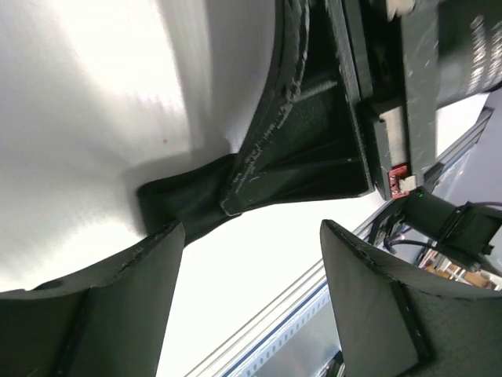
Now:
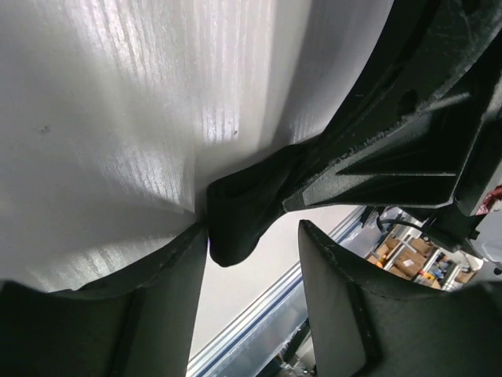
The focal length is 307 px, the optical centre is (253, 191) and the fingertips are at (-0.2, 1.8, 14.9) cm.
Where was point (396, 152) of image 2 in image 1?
[312, 145]
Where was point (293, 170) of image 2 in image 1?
[226, 175]
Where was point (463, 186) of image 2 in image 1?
[372, 171]
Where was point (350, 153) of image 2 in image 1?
[257, 149]
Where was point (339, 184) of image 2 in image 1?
[269, 182]
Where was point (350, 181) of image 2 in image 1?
[278, 179]
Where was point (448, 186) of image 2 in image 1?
[362, 173]
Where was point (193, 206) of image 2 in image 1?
[130, 209]
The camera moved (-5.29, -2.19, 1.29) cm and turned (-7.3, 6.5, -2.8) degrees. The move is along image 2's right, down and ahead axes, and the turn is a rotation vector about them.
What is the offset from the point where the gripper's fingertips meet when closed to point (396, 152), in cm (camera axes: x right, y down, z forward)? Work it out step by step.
Match in image 1: (312, 145)
Lens distortion: small
Corrected for the turn = (312, 145) rotated by (7.3, -6.5, 2.8) degrees = (281, 107)
Parallax in x = 281 - 396 = -115 px
Pixels from centre = 281 - 253 = 28 px
Depth = (focal length × move right - pixels from centre × move ahead) / parallax = (307 × (-5.29) - 28 × 1.29) / (-115) = (-1624.03 - 36.12) / (-115) = -1660.15 / (-115) = 14.4 cm
Right of the camera = (x - centre x) × depth / focal length = (396 - 253) × 14.4 / 307 = 6.7 cm
Down from the camera = (y - centre y) × depth / focal length = (152 - 191) × 14.4 / 307 = -1.8 cm
From the fingertips = (right, down, depth) - fingertips = (6.7, -1.8, 14.4) - (-0.2, 1.8, 14.9) = (6.9, -3.6, -0.5) cm
If I closed now, would that point be between the fingertips? no
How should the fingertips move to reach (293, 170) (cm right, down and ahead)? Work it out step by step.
Match in image 1: (226, 175)
Lens distortion: small
Corrected for the turn = (226, 175) rotated by (7.3, -6.5, 2.8) degrees = (191, 132)
Parallax in x = 191 - 293 = -102 px
Pixels from centre = 191 - 253 = -62 px
Depth = (focal length × move right - pixels from centre × move ahead) / parallax = (307 × (-5.29) - (-62) × 1.29) / (-102) = (-1624.03 - (-79.98)) / (-102) = -1544.05 / (-102) = 15.1 cm
Right of the camera = (x - centre x) × depth / focal length = (293 - 253) × 15.1 / 307 = 2.0 cm
Down from the camera = (y - centre y) × depth / focal length = (170 - 191) × 15.1 / 307 = -1.0 cm
From the fingertips = (right, down, depth) - fingertips = (2.0, -1.0, 15.1) - (-0.2, 1.8, 14.9) = (2.2, -2.8, 0.2) cm
If I closed now, would that point be between the fingertips? no
